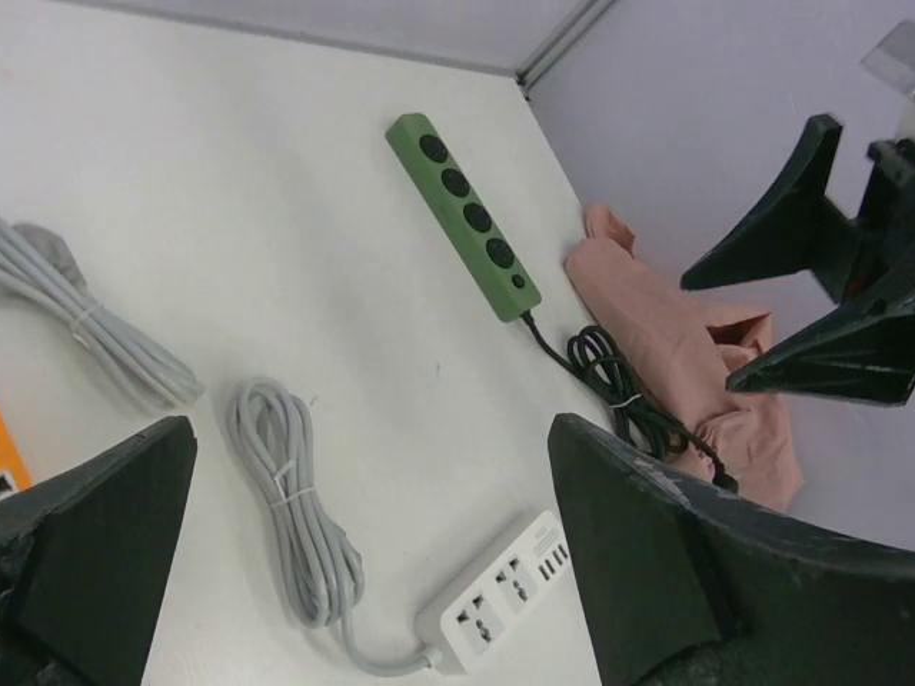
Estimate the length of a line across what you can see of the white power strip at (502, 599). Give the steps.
Physical span: about 5.6 cm
Edge pixels: (468, 565), (522, 619)
Apparent span = sqrt((522 - 468)^2 + (619 - 565)^2) = 76 px
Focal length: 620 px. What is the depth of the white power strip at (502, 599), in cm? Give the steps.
Depth = focal length * physical span / apparent span = 620 * 5.6 / 76 = 45.7 cm
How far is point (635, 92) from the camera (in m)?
0.829
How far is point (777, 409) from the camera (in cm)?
73.0
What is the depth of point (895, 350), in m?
0.301
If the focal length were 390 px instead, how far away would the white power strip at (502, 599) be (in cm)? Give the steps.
Depth = focal length * physical span / apparent span = 390 * 5.6 / 76 = 28.7 cm
